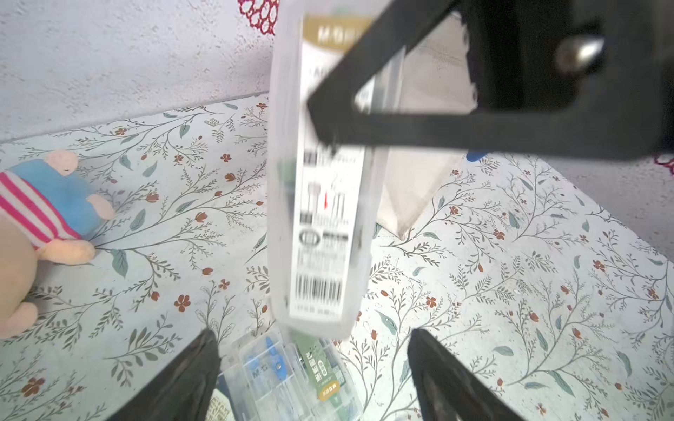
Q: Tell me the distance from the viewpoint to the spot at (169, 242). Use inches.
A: The camera is 11.4 in from the spot at (169, 242).
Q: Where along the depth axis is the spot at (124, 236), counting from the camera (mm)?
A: Approximately 286 mm.
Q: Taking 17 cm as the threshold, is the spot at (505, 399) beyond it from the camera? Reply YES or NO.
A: YES
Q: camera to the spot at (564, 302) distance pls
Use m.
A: I'd say 0.319 m.
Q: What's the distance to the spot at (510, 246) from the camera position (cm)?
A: The camera is 35.5 cm from the spot at (510, 246).
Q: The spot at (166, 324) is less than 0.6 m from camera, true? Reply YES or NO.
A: YES
